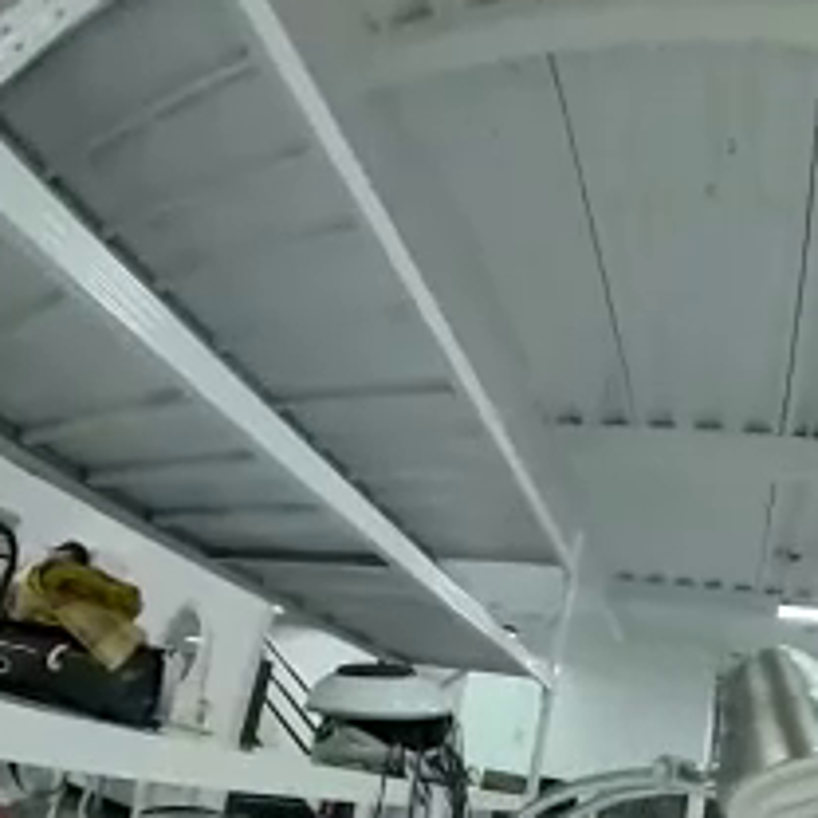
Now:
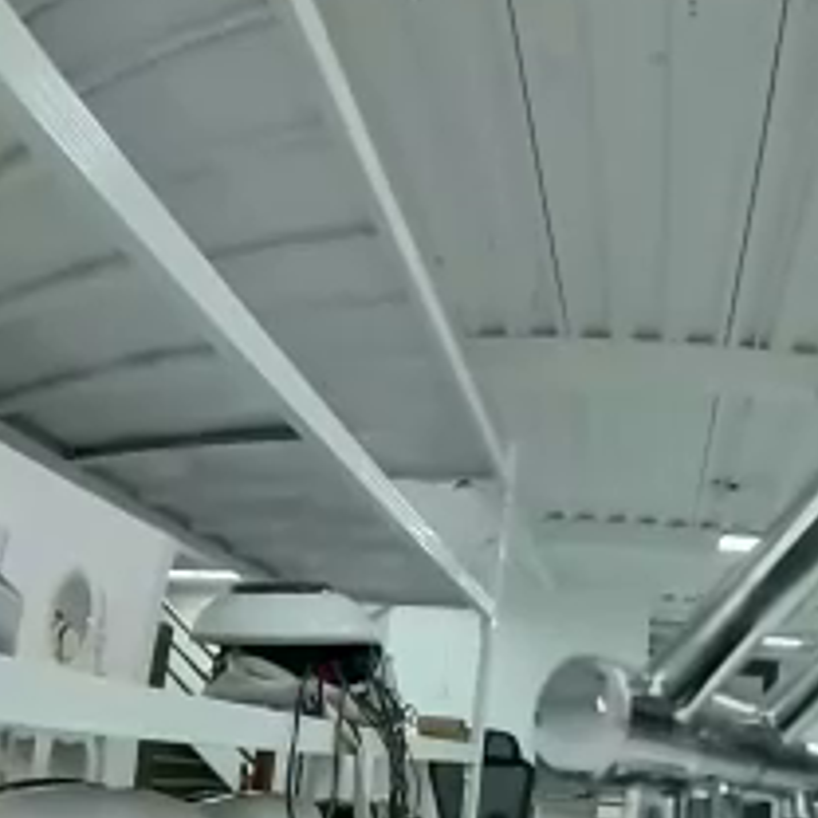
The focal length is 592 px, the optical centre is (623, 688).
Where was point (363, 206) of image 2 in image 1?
[439, 367]
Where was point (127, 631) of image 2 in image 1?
[230, 663]
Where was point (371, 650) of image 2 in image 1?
[444, 721]
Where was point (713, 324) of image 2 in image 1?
[768, 416]
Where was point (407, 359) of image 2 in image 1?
[483, 477]
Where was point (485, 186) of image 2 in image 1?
[559, 298]
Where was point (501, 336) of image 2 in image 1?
[577, 424]
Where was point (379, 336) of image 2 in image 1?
[461, 460]
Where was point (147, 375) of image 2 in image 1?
[280, 518]
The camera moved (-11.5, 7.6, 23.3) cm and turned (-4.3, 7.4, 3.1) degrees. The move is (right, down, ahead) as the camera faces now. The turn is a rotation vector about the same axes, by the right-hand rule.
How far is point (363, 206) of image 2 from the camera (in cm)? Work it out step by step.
Same point in image 1: (439, 367)
Lens distortion: too large to triangulate
Depth by eye ≈ 73.2 cm
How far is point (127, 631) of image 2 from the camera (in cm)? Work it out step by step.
Same point in image 1: (230, 663)
Lens distortion: too large to triangulate
Depth by eye ≈ 283.2 cm
